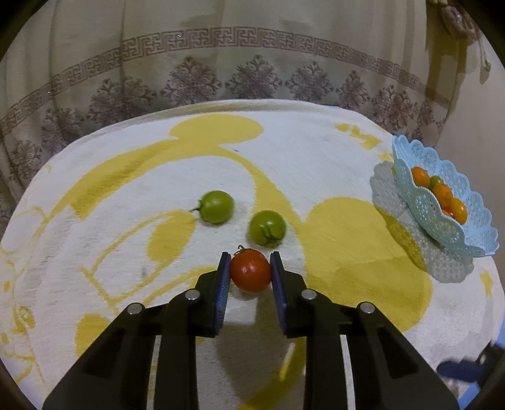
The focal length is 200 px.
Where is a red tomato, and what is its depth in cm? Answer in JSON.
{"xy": [250, 270], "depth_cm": 10.8}
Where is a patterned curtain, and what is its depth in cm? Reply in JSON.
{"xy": [252, 63], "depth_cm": 35.3}
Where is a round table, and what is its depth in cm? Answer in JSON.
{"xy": [158, 252], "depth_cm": 14.5}
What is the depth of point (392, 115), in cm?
46.3
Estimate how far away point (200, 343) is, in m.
0.101
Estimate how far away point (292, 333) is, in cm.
6.4
